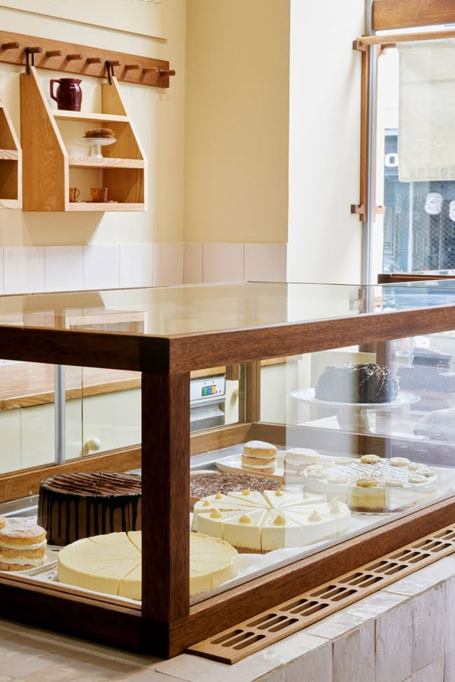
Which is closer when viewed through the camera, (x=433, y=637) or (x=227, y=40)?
(x=433, y=637)

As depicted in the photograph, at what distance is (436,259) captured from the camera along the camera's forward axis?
4.98 meters

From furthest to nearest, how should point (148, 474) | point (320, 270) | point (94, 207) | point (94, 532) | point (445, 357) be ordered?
point (320, 270) → point (94, 207) → point (445, 357) → point (94, 532) → point (148, 474)

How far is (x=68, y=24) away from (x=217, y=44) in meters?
0.86

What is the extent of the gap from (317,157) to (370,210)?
0.45 meters

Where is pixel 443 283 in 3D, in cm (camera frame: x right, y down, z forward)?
(47, -13, 219)

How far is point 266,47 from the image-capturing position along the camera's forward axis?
4718mm

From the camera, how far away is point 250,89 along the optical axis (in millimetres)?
4786

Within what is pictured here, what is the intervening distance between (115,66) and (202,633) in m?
3.61

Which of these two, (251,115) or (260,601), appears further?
(251,115)

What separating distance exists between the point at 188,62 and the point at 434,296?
11.2ft

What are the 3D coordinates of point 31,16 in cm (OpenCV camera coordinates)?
(-79, -131, 408)

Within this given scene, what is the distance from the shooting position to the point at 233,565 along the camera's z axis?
1.30 m

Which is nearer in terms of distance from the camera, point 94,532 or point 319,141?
point 94,532

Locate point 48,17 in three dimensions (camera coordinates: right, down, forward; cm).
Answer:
(-74, -133, 416)

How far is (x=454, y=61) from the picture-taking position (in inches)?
189

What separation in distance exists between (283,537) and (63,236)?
10.2 ft

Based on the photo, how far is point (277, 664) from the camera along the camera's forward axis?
1.15 m

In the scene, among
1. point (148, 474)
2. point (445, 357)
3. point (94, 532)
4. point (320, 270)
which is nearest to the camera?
point (148, 474)

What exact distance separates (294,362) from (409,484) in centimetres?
37

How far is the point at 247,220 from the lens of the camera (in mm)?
4842

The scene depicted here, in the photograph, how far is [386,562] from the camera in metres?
1.52

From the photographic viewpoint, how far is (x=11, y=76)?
400 centimetres
